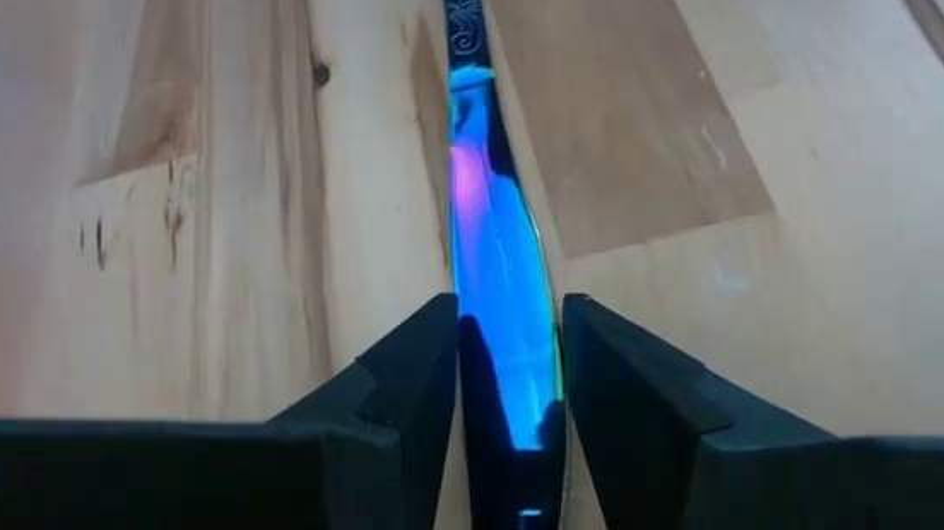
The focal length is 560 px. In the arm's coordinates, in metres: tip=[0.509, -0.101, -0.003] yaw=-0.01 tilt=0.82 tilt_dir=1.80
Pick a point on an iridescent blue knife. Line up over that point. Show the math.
Iridescent blue knife: at (510, 353)
Where the gripper would land: (511, 324)
Offset right in the image: about 0.002 m
Offset up in the image: about -0.009 m
Image right, in the arm's axes = (cos(yaw), sin(yaw)) = (cos(-0.01), sin(-0.01)) = (1.000, -0.010)
Image up, in the arm's axes = (-sin(yaw), cos(yaw)) = (0.010, 1.000)
Move = offset right * image right + offset up * image up = 0.002 * (1.000, -0.010) + (-0.009) * (0.010, 1.000) = (0.002, -0.009) m
Goal = tip + move = (0.509, -0.101) + (0.002, -0.009) = (0.511, -0.110) m
Length of the move = sqrt(0.002^2 + (-0.009)^2) = 0.009 m
Lined up before moving (within 0.02 m)? 0.009 < 0.02, so yes
